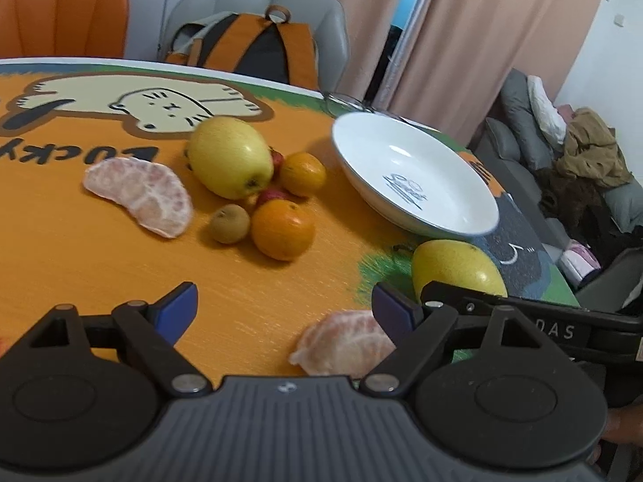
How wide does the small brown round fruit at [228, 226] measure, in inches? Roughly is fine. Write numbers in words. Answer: one inch
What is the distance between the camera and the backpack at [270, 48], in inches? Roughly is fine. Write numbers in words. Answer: twenty-seven inches
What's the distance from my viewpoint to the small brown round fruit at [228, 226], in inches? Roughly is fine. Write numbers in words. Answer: nine inches
